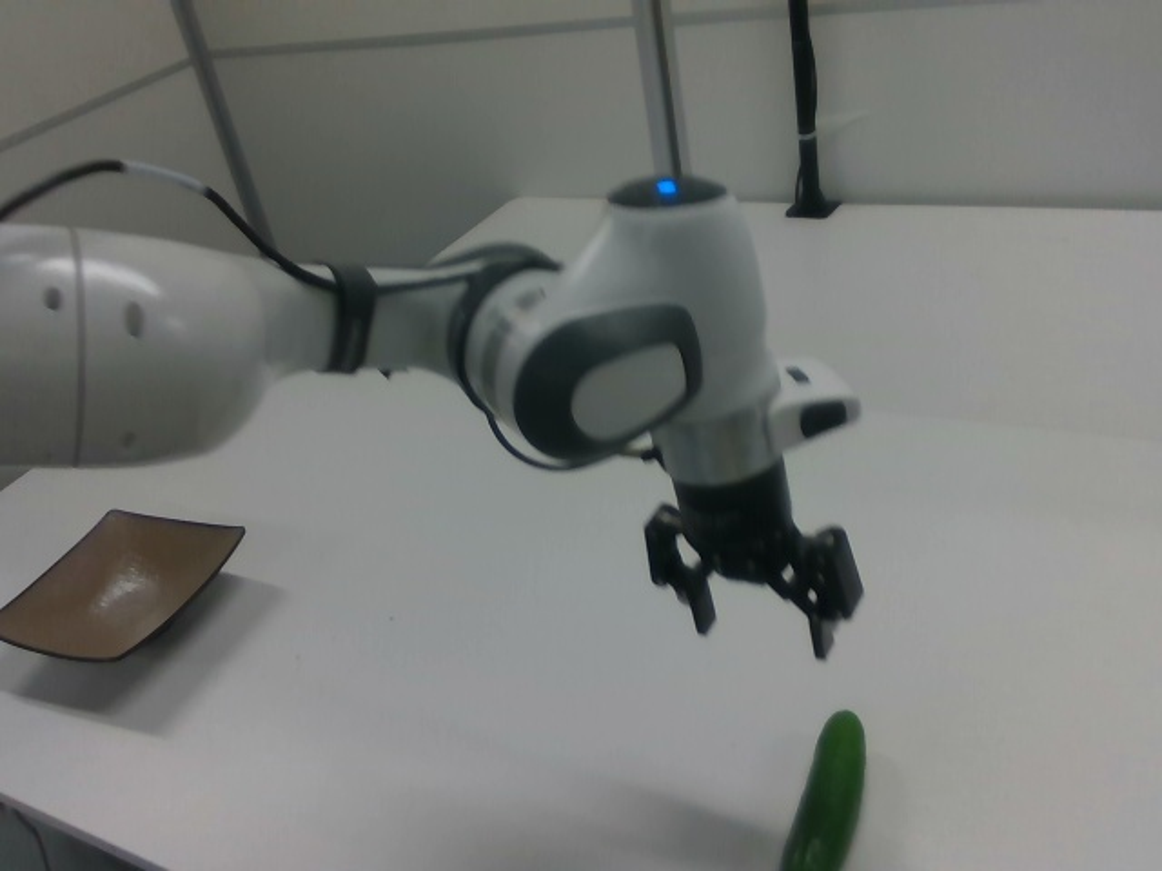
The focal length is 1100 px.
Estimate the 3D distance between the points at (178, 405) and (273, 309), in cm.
8.6
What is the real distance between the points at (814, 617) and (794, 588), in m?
0.026
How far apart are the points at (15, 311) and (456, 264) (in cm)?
28.4
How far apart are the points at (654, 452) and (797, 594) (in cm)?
14.1
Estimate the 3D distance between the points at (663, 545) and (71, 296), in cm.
43.9
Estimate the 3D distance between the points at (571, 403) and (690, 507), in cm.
15.7
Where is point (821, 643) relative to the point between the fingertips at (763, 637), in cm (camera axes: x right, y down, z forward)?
3.3, -0.4, -4.0
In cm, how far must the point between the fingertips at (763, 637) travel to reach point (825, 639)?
5.5
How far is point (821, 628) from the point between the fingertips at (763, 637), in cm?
5.7
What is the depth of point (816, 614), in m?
0.741
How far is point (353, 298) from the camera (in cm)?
63.4
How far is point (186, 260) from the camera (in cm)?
50.2
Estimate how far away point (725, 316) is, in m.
0.622
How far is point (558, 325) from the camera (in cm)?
58.7
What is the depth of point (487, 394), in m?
0.630
